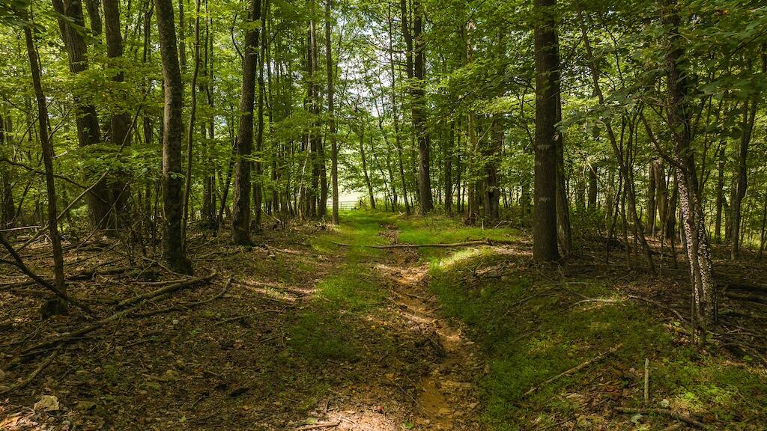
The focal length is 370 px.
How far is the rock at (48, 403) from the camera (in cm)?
318.8
